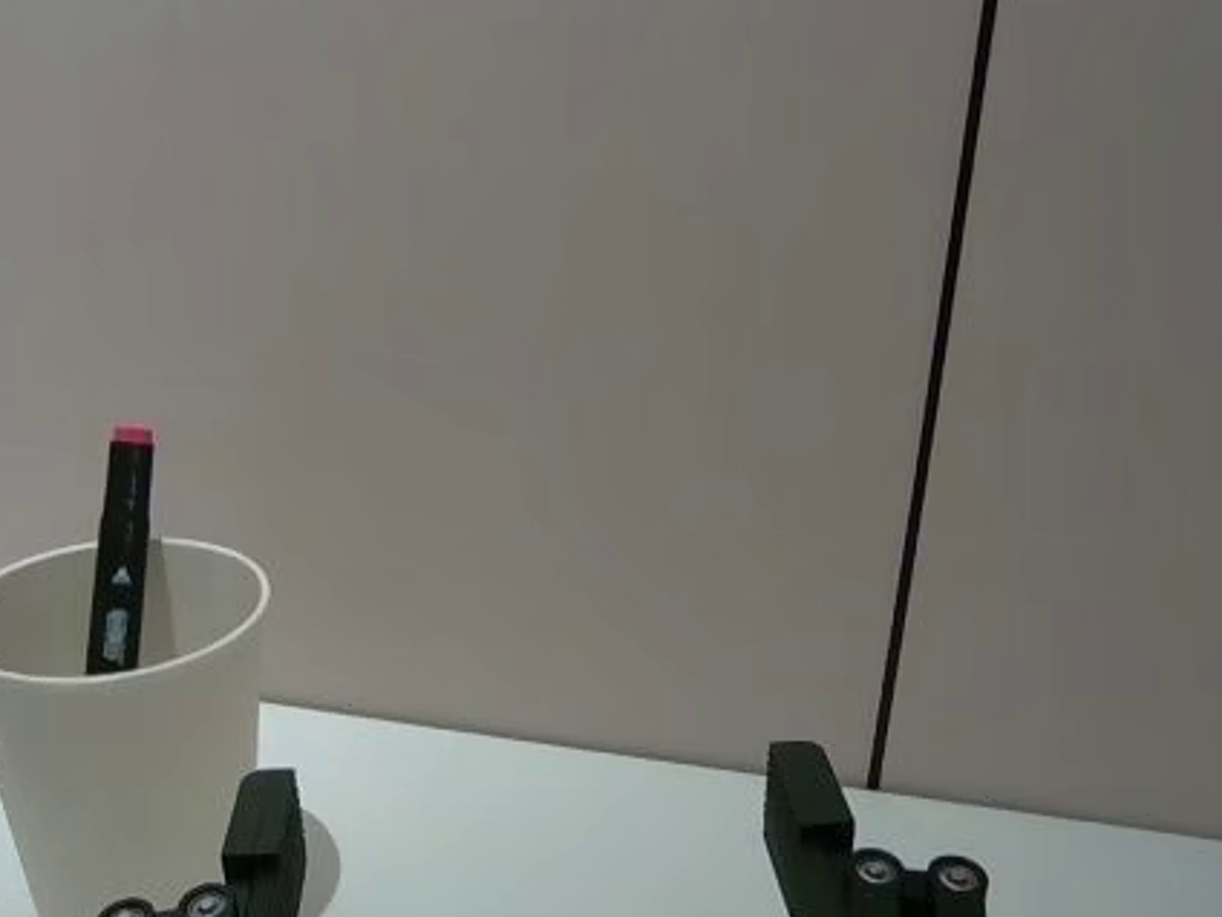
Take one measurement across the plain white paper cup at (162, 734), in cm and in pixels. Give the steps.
Actual span ≈ 7.2 cm
Edge pixels: (1, 789), (258, 703)
Span in pixels = √((258 − 1)² + (789 − 703)²) = 271 px
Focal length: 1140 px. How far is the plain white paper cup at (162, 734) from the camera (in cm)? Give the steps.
Distance from the camera = focal length × actual span ÷ span in pixels = 1140 × 7.2 ÷ 271 = 30.3 cm
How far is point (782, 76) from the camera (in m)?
0.354
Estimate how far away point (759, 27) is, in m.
0.350
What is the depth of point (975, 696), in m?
0.414
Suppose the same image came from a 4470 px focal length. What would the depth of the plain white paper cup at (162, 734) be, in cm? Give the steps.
Distance from the camera = focal length × actual span ÷ span in pixels = 4470 × 7.2 ÷ 271 = 118.8 cm
